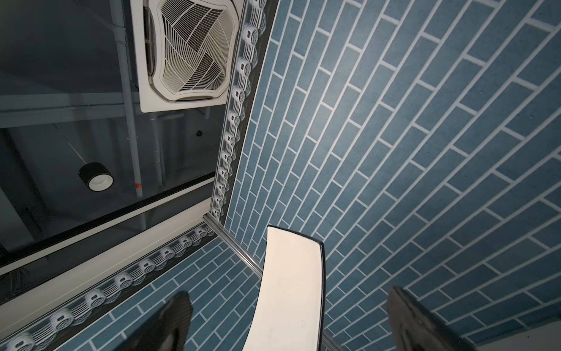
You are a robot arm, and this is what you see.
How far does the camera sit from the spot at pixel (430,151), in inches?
It's 16.7 inches away.
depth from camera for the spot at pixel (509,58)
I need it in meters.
Somewhere near 0.325 meters.
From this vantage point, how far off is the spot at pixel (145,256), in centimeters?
It's about 81.2 centimeters away.
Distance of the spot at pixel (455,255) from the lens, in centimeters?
The spot at pixel (455,255) sits about 45.2 centimeters away.
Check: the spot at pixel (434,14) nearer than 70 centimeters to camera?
Yes
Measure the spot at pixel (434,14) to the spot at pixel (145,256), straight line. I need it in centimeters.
109.7 centimeters or so.
